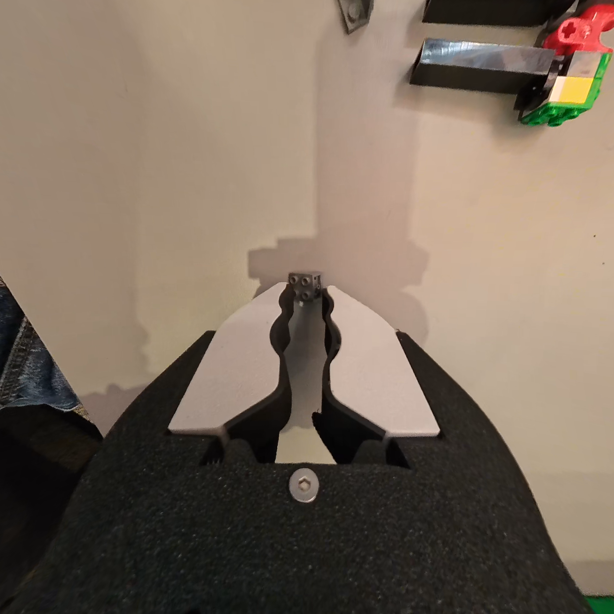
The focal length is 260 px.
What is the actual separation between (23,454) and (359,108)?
550mm

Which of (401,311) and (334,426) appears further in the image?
(401,311)

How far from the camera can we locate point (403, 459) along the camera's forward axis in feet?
0.191

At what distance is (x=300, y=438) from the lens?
18.3 cm

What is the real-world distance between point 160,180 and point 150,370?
0.118 metres

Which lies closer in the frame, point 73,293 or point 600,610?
point 73,293

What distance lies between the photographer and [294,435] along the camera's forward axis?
183mm

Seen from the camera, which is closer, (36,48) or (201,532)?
(201,532)

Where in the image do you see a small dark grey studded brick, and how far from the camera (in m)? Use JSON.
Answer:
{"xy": [304, 286], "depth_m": 0.144}

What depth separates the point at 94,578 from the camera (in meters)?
0.039

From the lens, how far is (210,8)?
11.3 cm

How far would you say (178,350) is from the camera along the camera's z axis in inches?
6.56

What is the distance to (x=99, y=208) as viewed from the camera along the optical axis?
5.59 inches

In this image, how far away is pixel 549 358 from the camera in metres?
0.154

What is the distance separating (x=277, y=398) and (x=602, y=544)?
0.309 meters

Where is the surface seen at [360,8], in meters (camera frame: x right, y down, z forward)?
(0.022, -0.124, 0.107)

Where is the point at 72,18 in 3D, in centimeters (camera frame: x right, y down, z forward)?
(-10.6, -13.1, 11.6)

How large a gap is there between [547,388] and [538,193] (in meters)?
0.116
